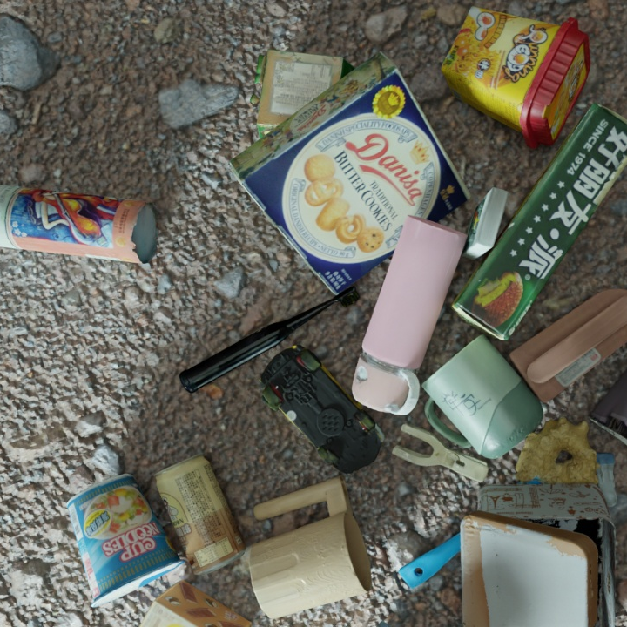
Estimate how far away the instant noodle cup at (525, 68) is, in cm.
82.5
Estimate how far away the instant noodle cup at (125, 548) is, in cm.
83.3
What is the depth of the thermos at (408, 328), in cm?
81.3
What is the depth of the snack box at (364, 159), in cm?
79.8
